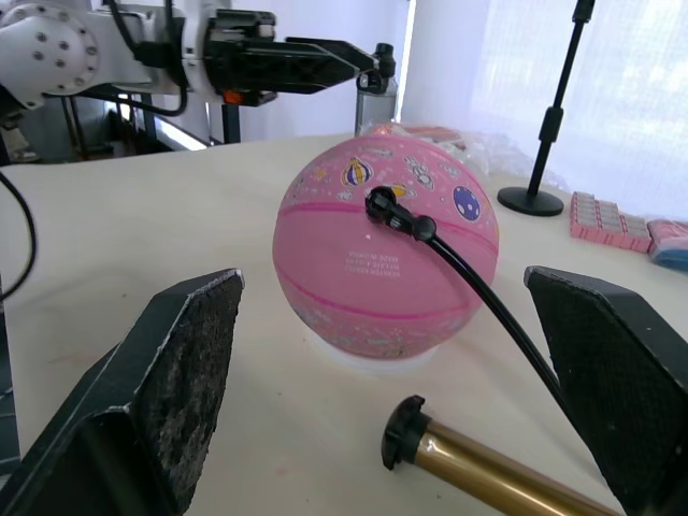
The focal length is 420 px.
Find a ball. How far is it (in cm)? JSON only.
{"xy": [369, 287], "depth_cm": 26.6}
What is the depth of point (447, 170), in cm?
29.2
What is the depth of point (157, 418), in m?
0.061
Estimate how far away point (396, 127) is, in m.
0.811
